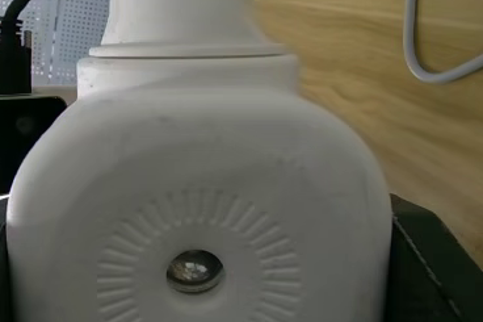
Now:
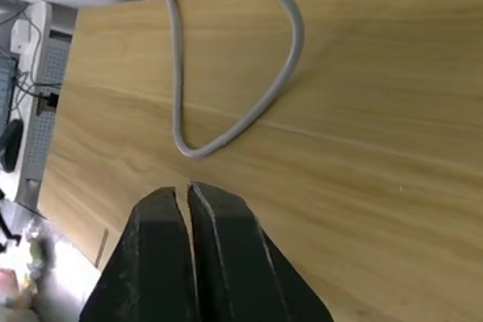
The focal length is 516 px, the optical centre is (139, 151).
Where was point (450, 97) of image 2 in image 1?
out of view
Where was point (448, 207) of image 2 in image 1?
out of view
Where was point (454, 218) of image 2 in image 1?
out of view
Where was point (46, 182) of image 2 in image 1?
hidden
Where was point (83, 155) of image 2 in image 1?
hidden
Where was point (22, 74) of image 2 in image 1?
out of view
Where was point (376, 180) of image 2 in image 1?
out of view
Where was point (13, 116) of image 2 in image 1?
hidden
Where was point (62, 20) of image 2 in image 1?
out of view
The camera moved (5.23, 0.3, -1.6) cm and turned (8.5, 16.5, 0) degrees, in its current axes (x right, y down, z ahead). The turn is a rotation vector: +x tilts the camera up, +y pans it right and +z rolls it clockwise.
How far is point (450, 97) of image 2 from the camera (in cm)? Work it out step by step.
Same point in image 1: out of view, so can't triangulate
Depth ≈ 25.0 cm
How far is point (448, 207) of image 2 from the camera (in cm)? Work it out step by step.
Same point in image 1: out of view, so can't triangulate
Depth ≈ 24.3 cm
